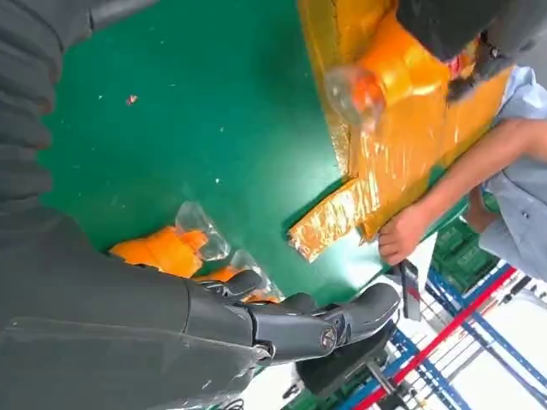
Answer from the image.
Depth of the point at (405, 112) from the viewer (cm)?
about 43.7 centimeters
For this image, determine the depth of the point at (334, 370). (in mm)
about 932 millimeters
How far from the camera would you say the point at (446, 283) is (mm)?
about 2070 millimeters
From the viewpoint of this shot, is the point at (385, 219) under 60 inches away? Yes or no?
yes
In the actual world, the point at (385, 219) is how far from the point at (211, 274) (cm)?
about 31.7 centimeters
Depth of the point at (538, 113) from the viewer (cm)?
about 71.0 centimeters
